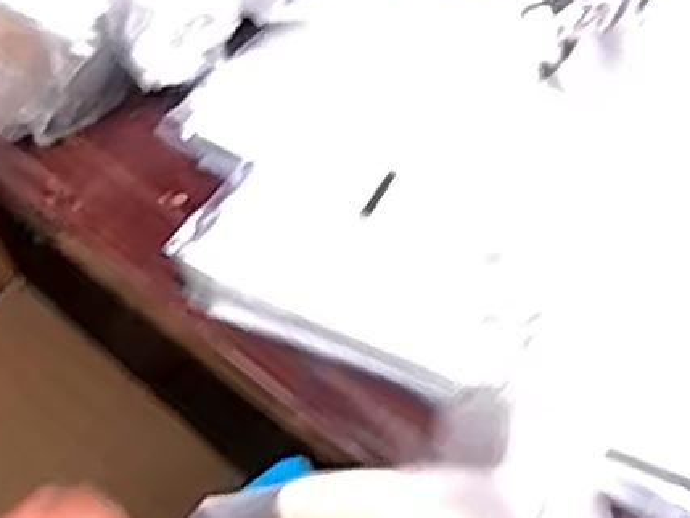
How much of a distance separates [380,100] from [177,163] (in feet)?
0.36

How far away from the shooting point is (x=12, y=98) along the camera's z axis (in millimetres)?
590

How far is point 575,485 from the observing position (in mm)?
428

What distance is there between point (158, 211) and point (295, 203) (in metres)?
0.07

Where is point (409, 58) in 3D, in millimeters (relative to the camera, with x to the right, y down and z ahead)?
(35, -108, 603)

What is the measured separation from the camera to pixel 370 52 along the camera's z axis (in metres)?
0.61

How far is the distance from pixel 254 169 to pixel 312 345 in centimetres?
11.0

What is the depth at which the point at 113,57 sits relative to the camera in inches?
23.24

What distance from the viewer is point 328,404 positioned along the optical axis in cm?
51.6

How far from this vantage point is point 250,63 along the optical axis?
627 mm

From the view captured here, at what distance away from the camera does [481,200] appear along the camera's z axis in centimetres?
54.4

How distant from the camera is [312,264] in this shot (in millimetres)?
552

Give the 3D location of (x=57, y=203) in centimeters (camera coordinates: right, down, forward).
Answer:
(-14.2, -2.8, 58.4)

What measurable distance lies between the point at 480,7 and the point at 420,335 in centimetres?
20.8

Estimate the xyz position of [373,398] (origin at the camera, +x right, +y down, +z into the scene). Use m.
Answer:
(0.013, 0.062, 0.509)

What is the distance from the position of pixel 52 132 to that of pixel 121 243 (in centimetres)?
8.2

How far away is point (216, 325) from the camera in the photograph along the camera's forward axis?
0.55 m
